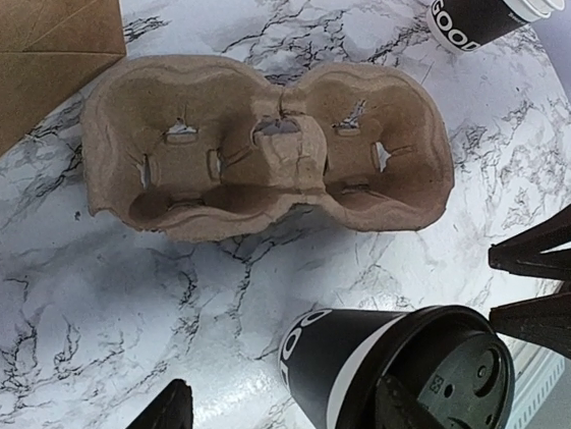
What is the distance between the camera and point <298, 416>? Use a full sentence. From the lens, point <298, 416> is about 20.1 cm away.
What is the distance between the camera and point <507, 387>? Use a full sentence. From the lens, point <507, 387> is about 10.8 cm away.
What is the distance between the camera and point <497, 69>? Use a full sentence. From the lens, point <497, 69> is about 33.3 cm away.
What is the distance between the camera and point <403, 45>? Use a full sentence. From the lens, point <403, 45> is about 27.8 cm away.
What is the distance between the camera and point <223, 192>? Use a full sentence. From the lens, point <223, 192> is about 20.2 cm away.
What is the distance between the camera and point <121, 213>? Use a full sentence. From the lens, point <121, 213> is about 14.5 cm away.
